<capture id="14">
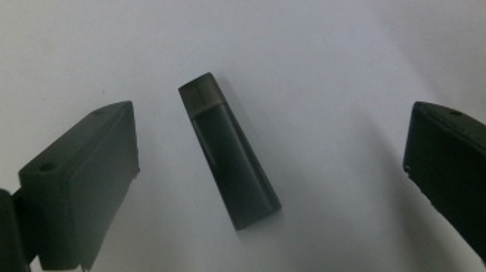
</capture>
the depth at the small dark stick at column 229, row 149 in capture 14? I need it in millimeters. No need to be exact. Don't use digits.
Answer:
One hundred twenty-one millimetres.
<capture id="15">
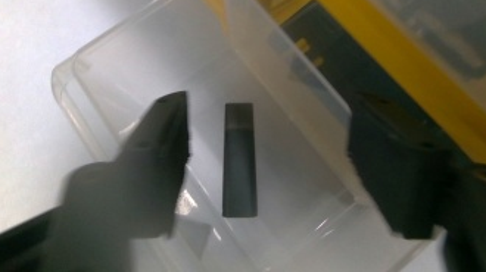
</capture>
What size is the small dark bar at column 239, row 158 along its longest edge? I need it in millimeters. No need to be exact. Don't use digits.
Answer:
Sixty millimetres.
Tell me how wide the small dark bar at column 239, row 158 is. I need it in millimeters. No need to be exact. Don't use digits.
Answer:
Seventeen millimetres.
